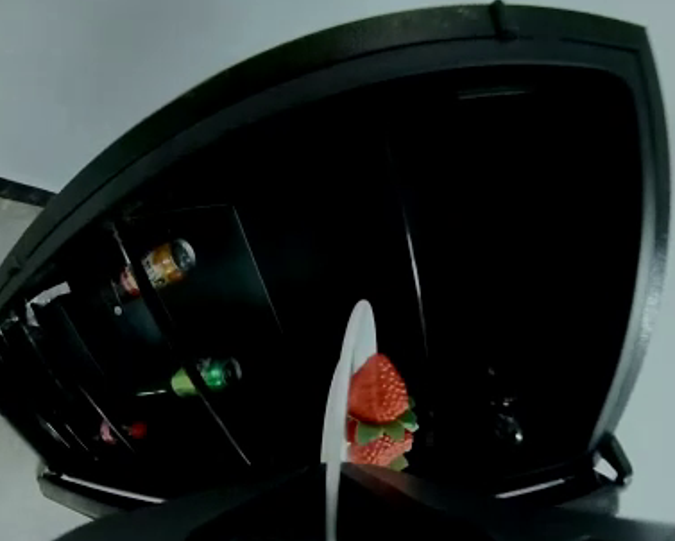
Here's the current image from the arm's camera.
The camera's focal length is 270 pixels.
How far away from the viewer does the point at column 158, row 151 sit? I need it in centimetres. about 13.7 centimetres
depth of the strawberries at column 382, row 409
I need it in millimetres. about 120 millimetres
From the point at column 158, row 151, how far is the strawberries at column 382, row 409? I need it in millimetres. about 187 millimetres
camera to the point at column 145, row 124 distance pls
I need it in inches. about 5.1 inches
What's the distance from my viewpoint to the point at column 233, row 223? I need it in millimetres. about 385 millimetres
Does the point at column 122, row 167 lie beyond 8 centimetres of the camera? yes
